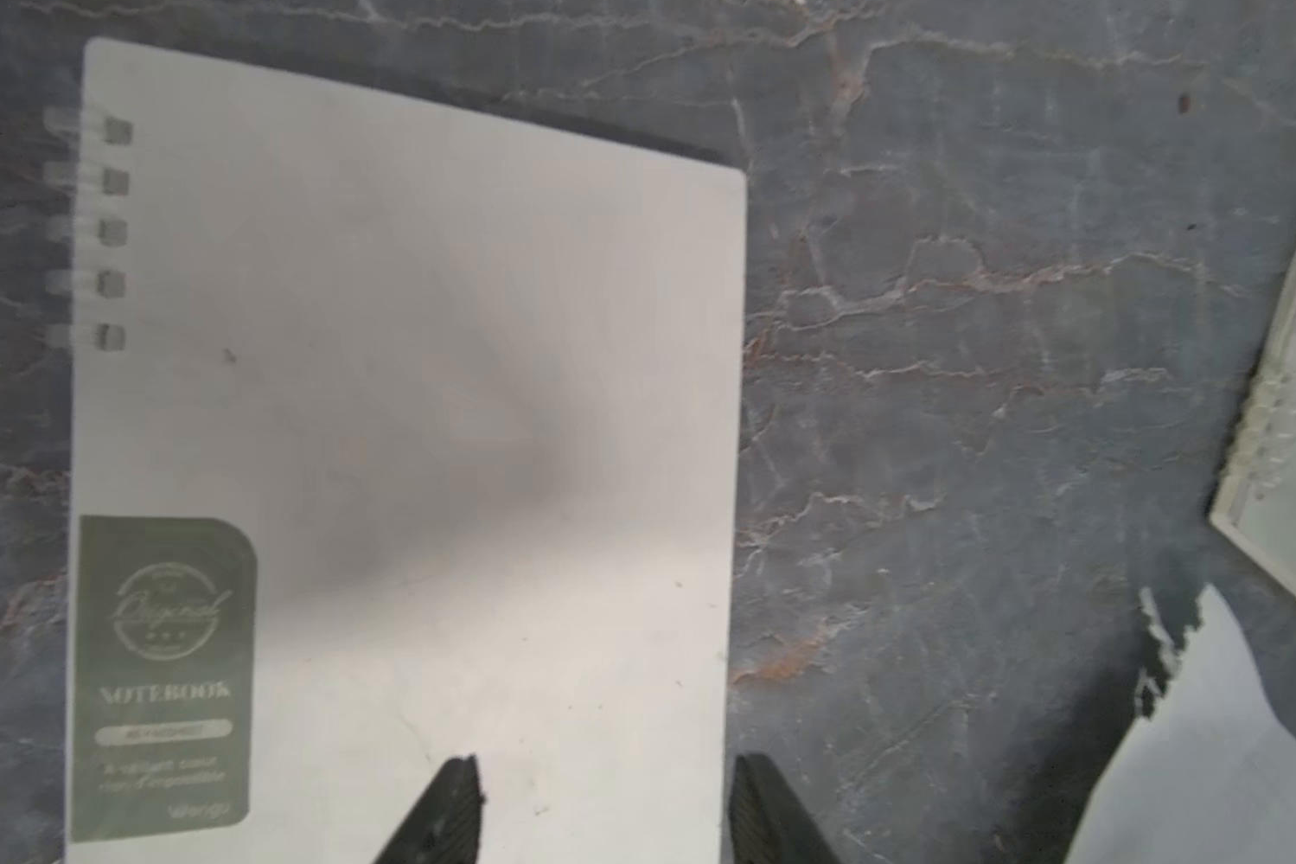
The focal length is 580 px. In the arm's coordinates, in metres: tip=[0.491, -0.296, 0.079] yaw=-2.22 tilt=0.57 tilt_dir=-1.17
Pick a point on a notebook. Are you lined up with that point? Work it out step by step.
Notebook: at (406, 336)
Spot straight below the gripper: (528, 682)
Gap right in the picture ≈ -0.030 m
Gap up in the picture ≈ 0.081 m
Picture right, in the arm's axes = (cos(yaw), sin(yaw)) = (cos(-2.22), sin(-2.22)) = (-0.605, -0.797)
Picture up, in the arm's axes = (-sin(yaw), cos(yaw)) = (0.797, -0.605)
Move = gap right × picture right + gap up × picture up = -0.030 × (-0.605, -0.797) + 0.081 × (0.797, -0.605) = (0.083, -0.025) m
Target = tip + move = (0.491, -0.296) + (0.083, -0.025) = (0.574, -0.321) m
Distance to move = √(0.083² + (-0.025)²) = 0.087 m
Lined up (within 0.02 m)? 0.087 ≥ 0.02, so no
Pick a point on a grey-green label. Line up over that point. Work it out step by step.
Grey-green label: at (164, 587)
Spot straight below the gripper: (528, 682)
Gap right in the picture ≈ -0.081 m
Gap up in the picture ≈ 0.027 m
Picture right, in the arm's axes = (cos(yaw), sin(yaw)) = (cos(-2.22), sin(-2.22)) = (-0.605, -0.797)
Picture up, in the arm's axes = (-sin(yaw), cos(yaw)) = (0.797, -0.605)
Move = gap right × picture right + gap up × picture up = -0.081 × (-0.605, -0.797) + 0.027 × (0.797, -0.605) = (0.071, 0.048) m
Target = tip + move = (0.491, -0.296) + (0.071, 0.048) = (0.562, -0.248) m
Distance to move = √(0.071² + 0.048²) = 0.086 m
Lined up already (within 0.02 m)? 0.086 ≥ 0.02, so no
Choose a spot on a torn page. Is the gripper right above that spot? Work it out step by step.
Torn page: at (1213, 822)
Spot straight below the gripper: (528, 682)
Gap right in the picture ≈ 0.276 m
Gap up in the picture ≈ -0.079 m
Picture right, in the arm's axes = (cos(yaw), sin(yaw)) = (cos(-2.22), sin(-2.22)) = (-0.605, -0.797)
Picture up, in the arm's axes = (-sin(yaw), cos(yaw)) = (0.797, -0.605)
Move = gap right × picture right + gap up × picture up = 0.276 × (-0.605, -0.797) + (-0.079) × (0.797, -0.605) = (-0.230, -0.172) m
Target = tip + move = (0.491, -0.296) + (-0.230, -0.172) = (0.261, -0.468) m
Distance to move = √((-0.230)² + (-0.172)²) = 0.287 m
Lined up (within 0.02 m)? 0.287 ≥ 0.02, so no
